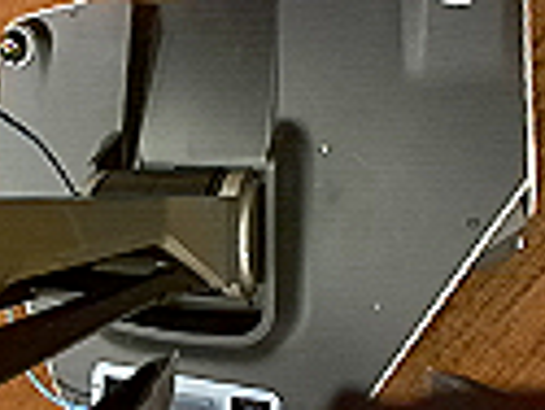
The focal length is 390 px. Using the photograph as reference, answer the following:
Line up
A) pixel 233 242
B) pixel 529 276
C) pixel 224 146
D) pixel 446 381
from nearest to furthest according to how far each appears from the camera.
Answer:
pixel 446 381 → pixel 233 242 → pixel 224 146 → pixel 529 276

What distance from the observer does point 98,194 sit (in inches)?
13.08

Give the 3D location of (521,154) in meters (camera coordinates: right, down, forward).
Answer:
(0.213, -0.043, 0.358)

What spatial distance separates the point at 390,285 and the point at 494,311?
0.335 metres

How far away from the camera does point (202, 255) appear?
27.4 cm

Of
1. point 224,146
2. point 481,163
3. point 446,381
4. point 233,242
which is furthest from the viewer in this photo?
point 224,146

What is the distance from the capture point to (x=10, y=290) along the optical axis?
0.184 metres

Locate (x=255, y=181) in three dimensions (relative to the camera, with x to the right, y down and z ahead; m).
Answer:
(-0.015, -0.021, 0.337)

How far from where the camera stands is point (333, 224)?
1.241 ft

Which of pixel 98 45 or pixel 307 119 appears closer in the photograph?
pixel 307 119

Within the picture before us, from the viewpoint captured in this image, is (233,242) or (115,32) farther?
(115,32)

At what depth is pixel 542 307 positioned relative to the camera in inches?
23.32

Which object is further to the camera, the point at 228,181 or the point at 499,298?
the point at 499,298

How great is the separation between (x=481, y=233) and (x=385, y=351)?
13.2 centimetres

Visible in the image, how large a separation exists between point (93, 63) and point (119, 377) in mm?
388

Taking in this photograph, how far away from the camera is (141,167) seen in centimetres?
48.6

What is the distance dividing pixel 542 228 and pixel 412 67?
14.46 inches

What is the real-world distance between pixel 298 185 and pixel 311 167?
21 millimetres

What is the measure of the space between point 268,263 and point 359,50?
22.6 cm

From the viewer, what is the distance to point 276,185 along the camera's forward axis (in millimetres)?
391

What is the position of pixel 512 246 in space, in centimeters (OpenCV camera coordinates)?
(21.3, 3.7, 37.2)

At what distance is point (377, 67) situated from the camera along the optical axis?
0.389 m

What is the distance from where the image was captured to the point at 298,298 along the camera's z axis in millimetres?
377
